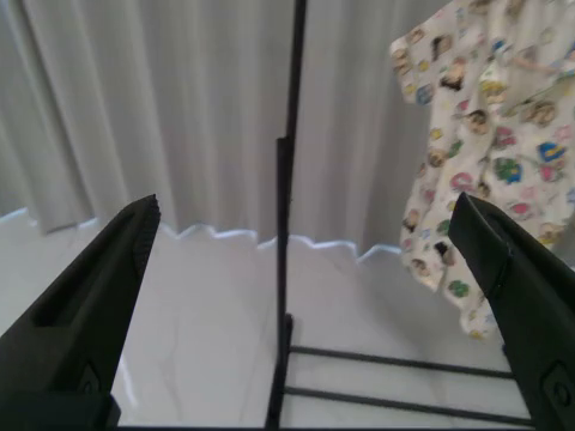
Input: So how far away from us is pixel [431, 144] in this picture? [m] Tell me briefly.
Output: That's 0.81 m.
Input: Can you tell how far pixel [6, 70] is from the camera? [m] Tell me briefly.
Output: 1.26 m.
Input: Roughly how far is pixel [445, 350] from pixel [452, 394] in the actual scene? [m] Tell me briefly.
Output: Roughly 0.15 m.
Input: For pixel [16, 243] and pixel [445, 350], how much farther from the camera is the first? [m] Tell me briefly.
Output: 0.28 m.
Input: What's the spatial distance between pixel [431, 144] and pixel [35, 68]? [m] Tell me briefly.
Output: Just about 1.27 m.
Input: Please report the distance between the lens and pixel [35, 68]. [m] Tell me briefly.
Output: It's 1.24 m away.
